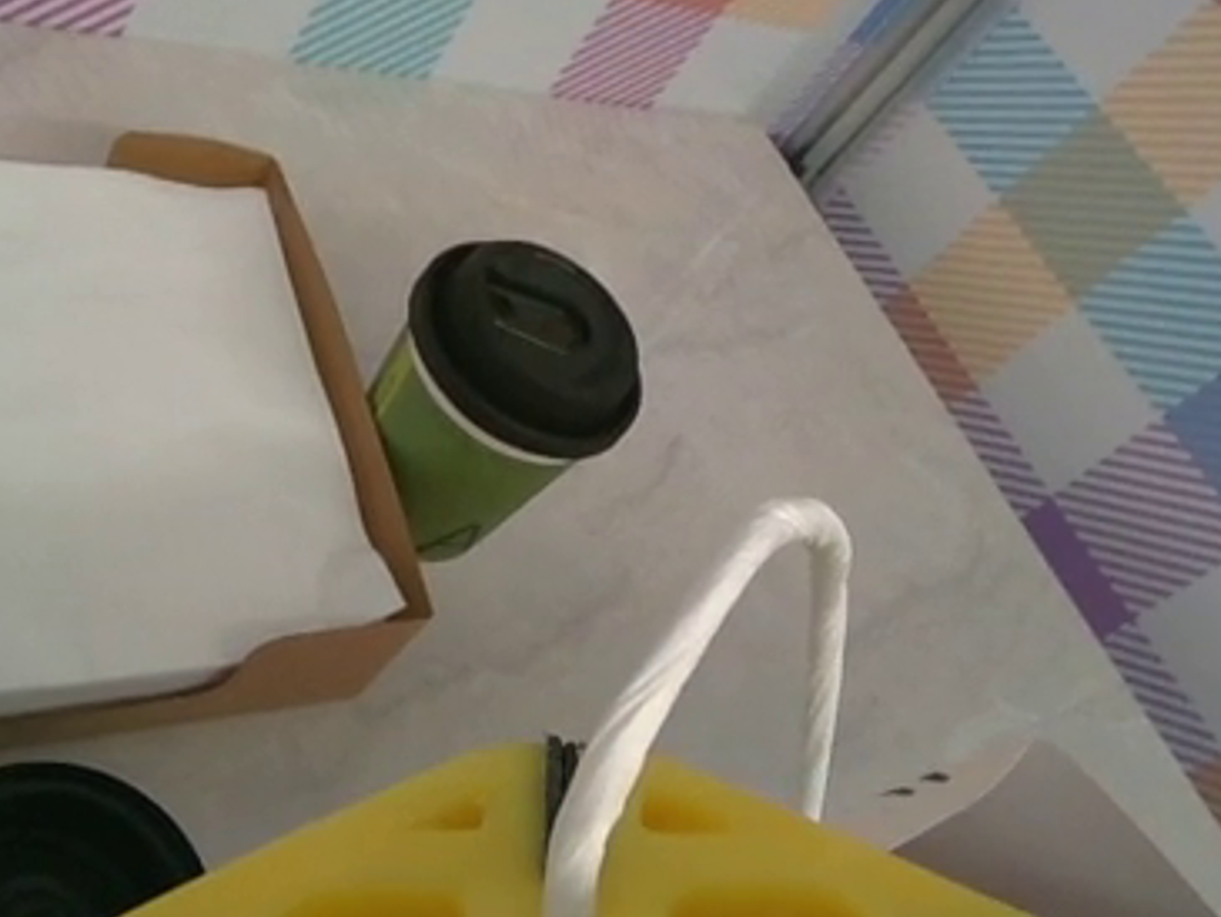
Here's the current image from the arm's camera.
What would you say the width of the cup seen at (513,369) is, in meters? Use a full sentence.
The cup seen at (513,369) measures 0.096 m across.
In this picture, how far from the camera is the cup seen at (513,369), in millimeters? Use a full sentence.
From the lens, the cup seen at (513,369) is about 425 mm away.
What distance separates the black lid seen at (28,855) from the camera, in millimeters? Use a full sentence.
The black lid seen at (28,855) is at a depth of 347 mm.
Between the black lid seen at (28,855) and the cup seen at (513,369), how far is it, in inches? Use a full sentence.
As the crow flies, the cup seen at (513,369) to the black lid seen at (28,855) is 7.7 in.
